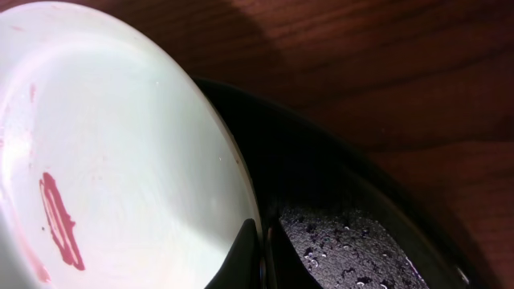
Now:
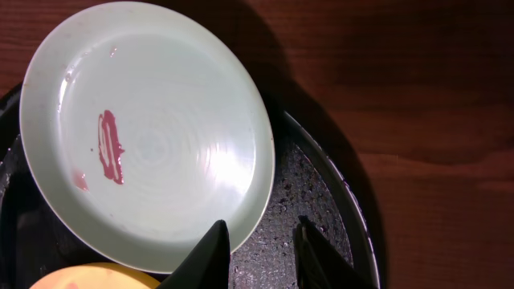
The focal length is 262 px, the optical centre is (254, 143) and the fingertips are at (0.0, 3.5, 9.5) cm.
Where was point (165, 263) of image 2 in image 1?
out of view
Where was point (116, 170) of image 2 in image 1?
[72, 251]
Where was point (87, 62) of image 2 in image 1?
[11, 115]
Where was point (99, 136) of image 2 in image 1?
[46, 208]
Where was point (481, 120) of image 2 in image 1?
out of view
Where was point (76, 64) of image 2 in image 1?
[1, 121]
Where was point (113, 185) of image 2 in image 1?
[75, 272]
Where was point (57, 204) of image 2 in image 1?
out of view
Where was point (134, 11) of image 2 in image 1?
[45, 19]
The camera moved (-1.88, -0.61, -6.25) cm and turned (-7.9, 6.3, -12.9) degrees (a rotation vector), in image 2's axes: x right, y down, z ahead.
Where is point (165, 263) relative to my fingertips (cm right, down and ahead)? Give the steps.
Match in image 1: out of view, so can't triangulate
Depth by eye ≈ 18.6 cm
Right of the camera = (x - centre x) * depth / focal length = (165 - 254) * 18.6 / 262 = -6.3 cm
Down from the camera = (y - centre y) * depth / focal length = (263 - 143) * 18.6 / 262 = 8.5 cm
From the fingertips = (right, down, depth) - fingertips = (-6.3, 8.5, 18.6) - (0.0, 3.5, 9.5) = (-6.3, 5.0, 9.1) cm
Is that point where the fingertips would close? no
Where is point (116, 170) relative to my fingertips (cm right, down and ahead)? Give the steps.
Match in image 1: (72, 251)
Lens distortion: small
Corrected for the turn = (72, 251) rotated by (7.9, -6.3, 12.9) degrees = (17, 171)
Parallax in x = 17 - 116 = -99 px
Pixels from centre = 17 - 254 = -237 px
Depth = (focal length * move right - pixels from centre * move ahead) / parallax = (262 * (-1.88) - (-237) * (-6.25)) / (-99) = (-492.56 - 1481.25) / (-99) = -1973.81 / (-99) = 19.9 cm
Right of the camera = (x - centre x) * depth / focal length = (116 - 254) * 19.9 / 262 = -10.5 cm
Down from the camera = (y - centre y) * depth / focal length = (170 - 143) * 19.9 / 262 = 2.1 cm
From the fingertips = (right, down, depth) - fingertips = (-10.5, 2.1, 19.9) - (0.0, 3.5, 9.5) = (-10.5, -1.4, 10.4) cm
Is that point where the fingertips would close? no
